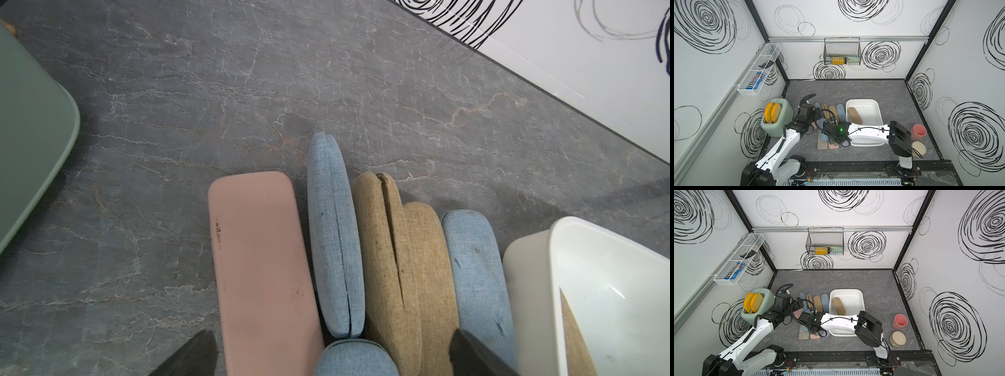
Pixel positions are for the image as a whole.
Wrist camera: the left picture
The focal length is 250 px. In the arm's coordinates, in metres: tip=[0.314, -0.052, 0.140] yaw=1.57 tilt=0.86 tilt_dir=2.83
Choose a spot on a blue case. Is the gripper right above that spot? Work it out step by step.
Blue case: at (334, 233)
Spot straight below the gripper: (287, 316)
Offset right in the picture: about 0.027 m
Offset up in the picture: about 0.054 m
Picture right, in the arm's axes = (cos(yaw), sin(yaw)) = (cos(1.57), sin(1.57)) = (0.001, 1.000)
Picture up, in the arm's axes = (-sin(yaw), cos(yaw)) = (-1.000, 0.001)
Move = offset right * picture right + offset up * picture up = 0.027 * (0.001, 1.000) + 0.054 * (-1.000, 0.001) = (-0.054, 0.027) m
New position = tip + move = (0.314, -0.052) + (-0.054, 0.027) = (0.260, -0.025) m
Distance to move = sqrt((-0.054)^2 + 0.027^2) = 0.060 m
Lined up (within 0.02 m)? 0.060 >= 0.02, so no
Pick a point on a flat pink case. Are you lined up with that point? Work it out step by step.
Flat pink case: at (257, 280)
Spot straight below the gripper: (287, 316)
Offset right in the picture: about -0.024 m
Offset up in the picture: about 0.023 m
Picture right, in the arm's axes = (cos(yaw), sin(yaw)) = (cos(1.57), sin(1.57)) = (0.001, 1.000)
Picture up, in the arm's axes = (-sin(yaw), cos(yaw)) = (-1.000, 0.001)
Move = offset right * picture right + offset up * picture up = -0.024 * (0.001, 1.000) + 0.023 * (-1.000, 0.001) = (-0.023, -0.024) m
New position = tip + move = (0.314, -0.052) + (-0.023, -0.024) = (0.291, -0.076) m
Distance to move = sqrt((-0.023)^2 + (-0.024)^2) = 0.033 m
Lined up (within 0.02 m)? 0.033 >= 0.02, so no
